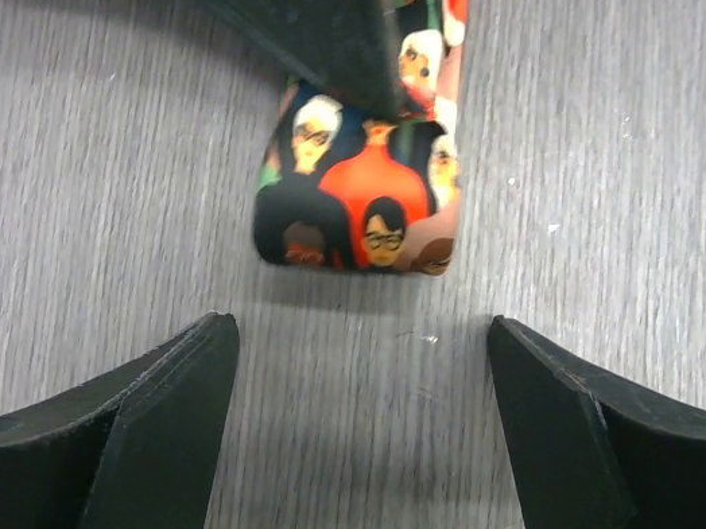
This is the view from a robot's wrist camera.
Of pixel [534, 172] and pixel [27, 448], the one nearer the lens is pixel [27, 448].
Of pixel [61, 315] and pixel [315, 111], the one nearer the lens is pixel [315, 111].
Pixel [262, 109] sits 163 mm from the camera.
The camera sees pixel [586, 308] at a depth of 152 mm.
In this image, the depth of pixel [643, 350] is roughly 150 mm.
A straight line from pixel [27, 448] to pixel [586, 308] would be 139 mm long.
